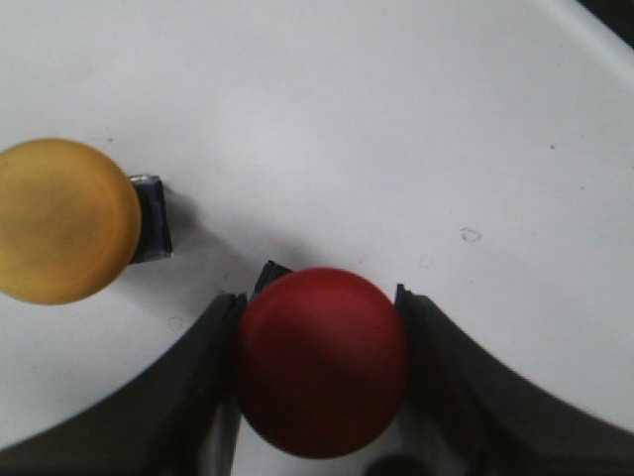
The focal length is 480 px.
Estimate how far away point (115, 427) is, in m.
0.066
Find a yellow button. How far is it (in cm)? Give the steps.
Pixel: (69, 202)
Endpoints: (70, 141), (70, 301)
Span in pixels = 301 − 141 = 160 px
Real span ≈ 3.8 cm
Depth = focal length × real span ÷ span in pixels = 480 × 3.8 ÷ 160 = 11.4 cm
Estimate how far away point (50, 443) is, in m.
0.063
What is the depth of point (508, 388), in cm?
7.9
